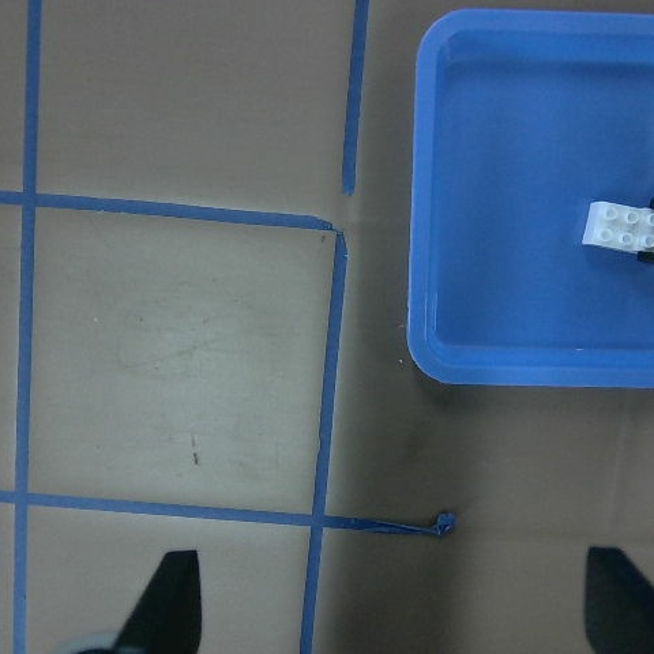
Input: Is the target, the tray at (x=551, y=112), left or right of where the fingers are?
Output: right
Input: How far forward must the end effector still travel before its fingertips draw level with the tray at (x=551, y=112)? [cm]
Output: 33.6 cm
